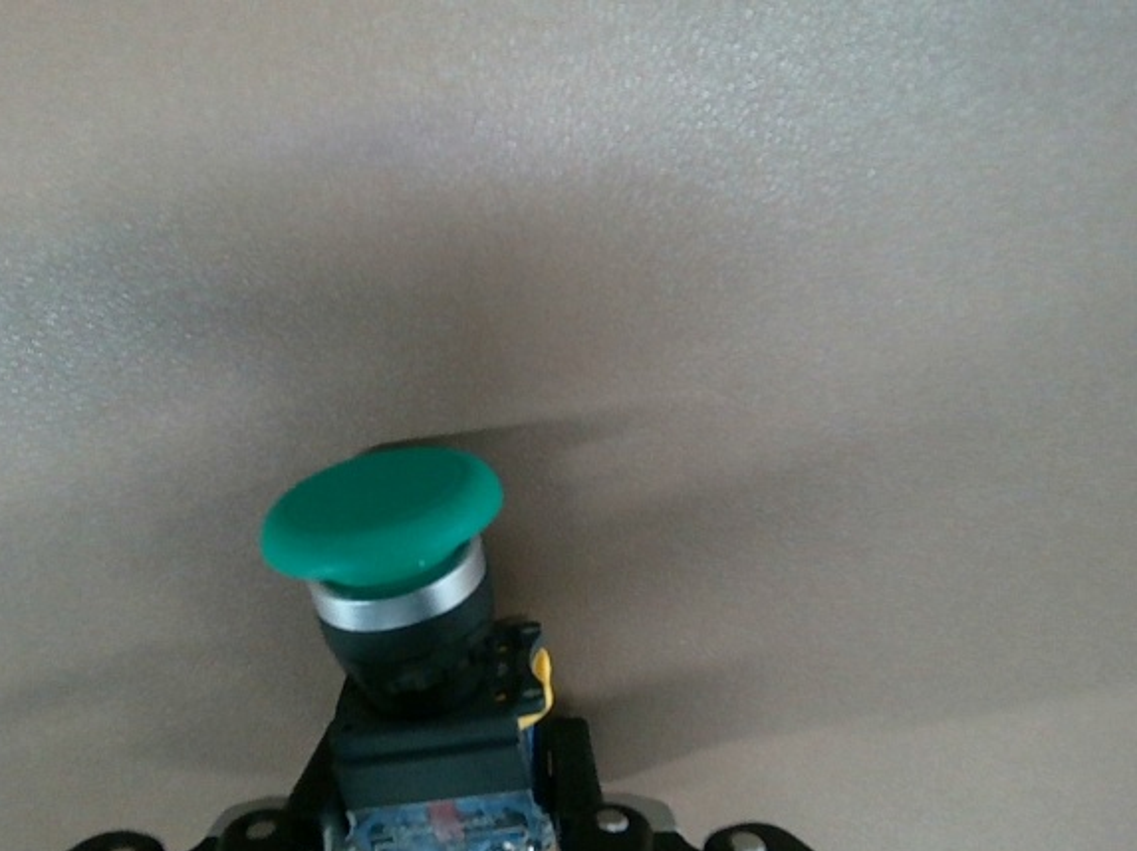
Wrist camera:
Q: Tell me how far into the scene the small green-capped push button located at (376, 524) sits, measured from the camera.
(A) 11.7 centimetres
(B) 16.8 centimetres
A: (A) 11.7 centimetres
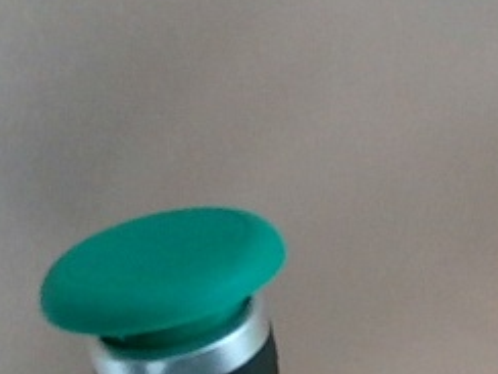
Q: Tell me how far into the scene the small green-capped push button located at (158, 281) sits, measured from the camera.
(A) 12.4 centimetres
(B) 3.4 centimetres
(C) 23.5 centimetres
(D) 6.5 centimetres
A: (A) 12.4 centimetres
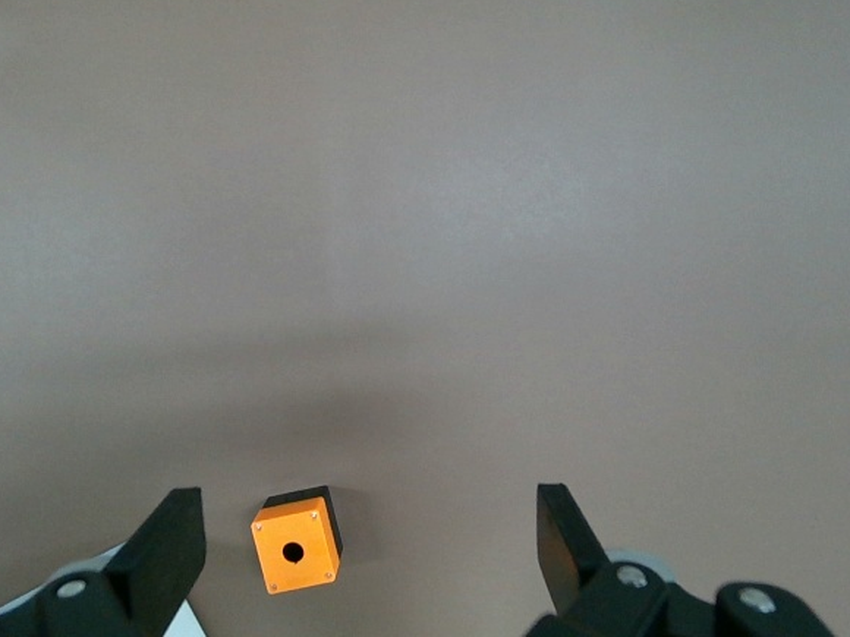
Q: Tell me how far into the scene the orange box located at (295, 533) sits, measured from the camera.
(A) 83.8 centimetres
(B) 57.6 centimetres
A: (B) 57.6 centimetres
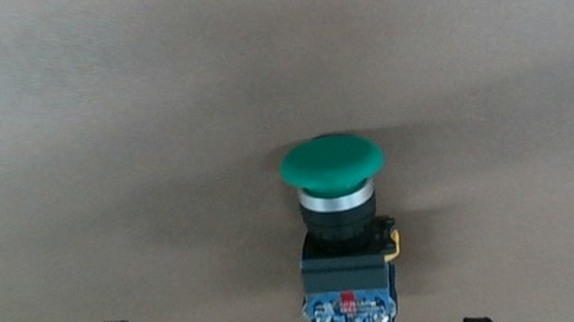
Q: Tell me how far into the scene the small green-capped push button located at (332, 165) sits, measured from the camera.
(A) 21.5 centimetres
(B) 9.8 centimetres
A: (A) 21.5 centimetres
